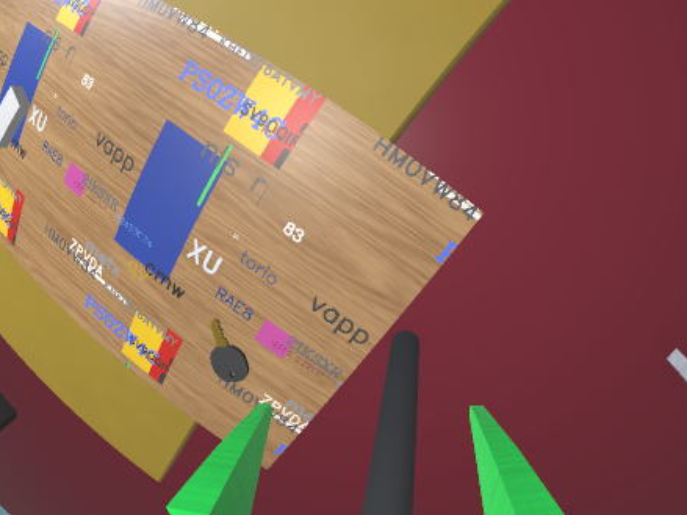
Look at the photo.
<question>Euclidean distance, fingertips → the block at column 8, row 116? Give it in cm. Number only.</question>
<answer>34.7</answer>
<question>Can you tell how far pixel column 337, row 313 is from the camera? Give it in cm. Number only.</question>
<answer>24.6</answer>
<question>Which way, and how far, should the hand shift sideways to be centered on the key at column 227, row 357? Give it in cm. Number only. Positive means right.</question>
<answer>-10.0</answer>
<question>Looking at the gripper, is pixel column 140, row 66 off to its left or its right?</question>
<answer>left</answer>
